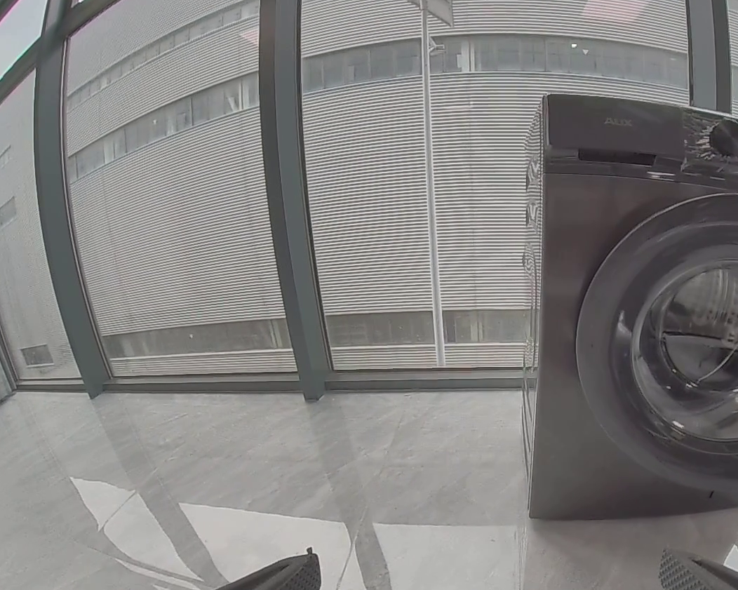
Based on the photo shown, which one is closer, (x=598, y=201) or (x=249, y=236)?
(x=598, y=201)

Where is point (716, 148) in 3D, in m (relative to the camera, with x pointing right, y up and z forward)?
(0.486, 0.257, 0.377)

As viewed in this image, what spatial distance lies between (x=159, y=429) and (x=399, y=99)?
1.531 m

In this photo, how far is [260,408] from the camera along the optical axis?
144.9 cm

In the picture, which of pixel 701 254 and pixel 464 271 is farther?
pixel 464 271

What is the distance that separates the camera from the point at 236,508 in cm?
88.0

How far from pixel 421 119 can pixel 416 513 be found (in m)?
1.222

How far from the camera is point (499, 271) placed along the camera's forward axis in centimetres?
126.8

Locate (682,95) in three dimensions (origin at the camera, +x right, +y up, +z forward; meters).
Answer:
(1.017, 0.793, 0.930)

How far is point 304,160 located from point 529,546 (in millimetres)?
1419

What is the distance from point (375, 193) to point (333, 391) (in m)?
0.788

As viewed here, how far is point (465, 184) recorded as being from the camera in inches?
48.85

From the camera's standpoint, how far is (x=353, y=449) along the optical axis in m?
1.069

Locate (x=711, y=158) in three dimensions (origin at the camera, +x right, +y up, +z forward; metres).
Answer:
(0.481, 0.241, 0.384)

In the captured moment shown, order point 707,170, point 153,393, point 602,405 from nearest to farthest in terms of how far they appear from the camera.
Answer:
1. point 707,170
2. point 602,405
3. point 153,393

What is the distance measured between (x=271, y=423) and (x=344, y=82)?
124.5cm

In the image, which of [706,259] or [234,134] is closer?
[706,259]

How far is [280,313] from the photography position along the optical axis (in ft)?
5.122

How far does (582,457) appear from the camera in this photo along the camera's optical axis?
22.12 inches

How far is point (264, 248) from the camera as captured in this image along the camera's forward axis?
1508mm

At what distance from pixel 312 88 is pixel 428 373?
3.832ft

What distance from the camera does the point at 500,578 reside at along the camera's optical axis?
0.527 metres

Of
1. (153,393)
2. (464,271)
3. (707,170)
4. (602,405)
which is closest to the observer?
(707,170)
